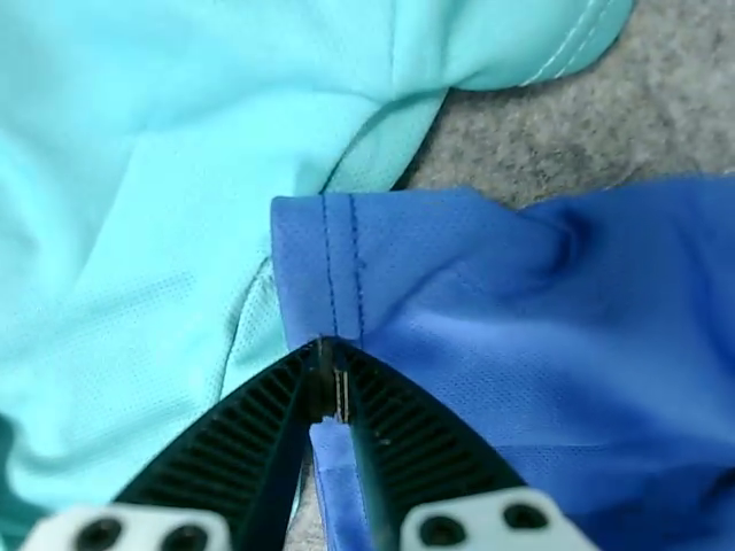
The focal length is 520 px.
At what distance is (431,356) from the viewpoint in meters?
0.135

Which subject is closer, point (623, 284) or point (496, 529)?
point (496, 529)

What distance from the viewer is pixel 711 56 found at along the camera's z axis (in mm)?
119

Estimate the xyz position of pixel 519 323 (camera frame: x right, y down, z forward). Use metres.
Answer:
(0.042, 0.014, 0.132)

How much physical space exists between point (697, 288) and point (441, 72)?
0.284 feet

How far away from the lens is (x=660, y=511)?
16.2 centimetres

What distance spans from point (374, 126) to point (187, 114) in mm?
42

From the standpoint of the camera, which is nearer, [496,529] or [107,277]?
[496,529]

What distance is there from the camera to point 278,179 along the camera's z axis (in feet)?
0.398

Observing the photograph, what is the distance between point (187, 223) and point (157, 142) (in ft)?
0.066

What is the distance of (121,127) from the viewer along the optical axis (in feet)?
0.395

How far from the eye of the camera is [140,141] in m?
0.122

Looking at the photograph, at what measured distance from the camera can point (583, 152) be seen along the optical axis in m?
0.128

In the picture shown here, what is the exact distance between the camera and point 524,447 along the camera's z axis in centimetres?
15.2

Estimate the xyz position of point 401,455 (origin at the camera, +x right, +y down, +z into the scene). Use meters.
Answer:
(0.008, 0.032, 0.090)

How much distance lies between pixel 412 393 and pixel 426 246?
0.031 meters
